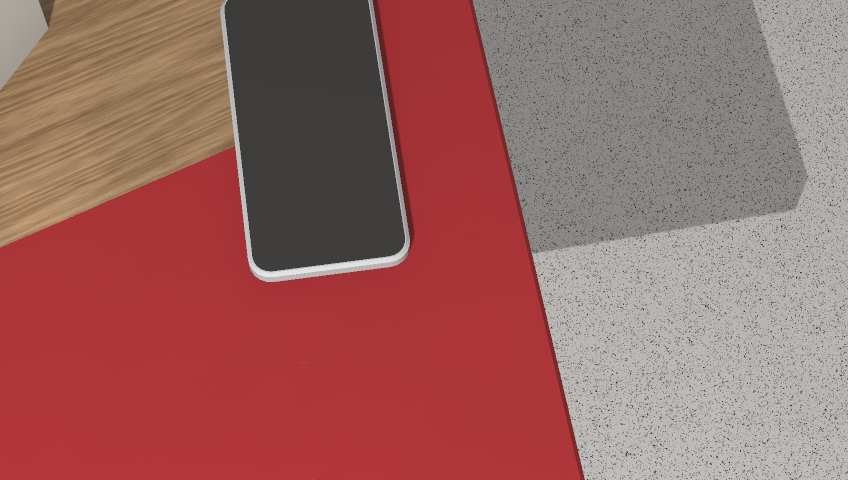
The estimated depth of the spot at pixel [365, 61] from the camera is 76.2 centimeters.
The distance from the camera to the spot at pixel [258, 66] is 76.0 centimeters.
The estimated depth of the spot at pixel [347, 11] from the camera is 77.3 centimeters.
Of the spot at pixel [677, 399] and the spot at pixel [370, 291], the camera is closer to the spot at pixel [370, 291].
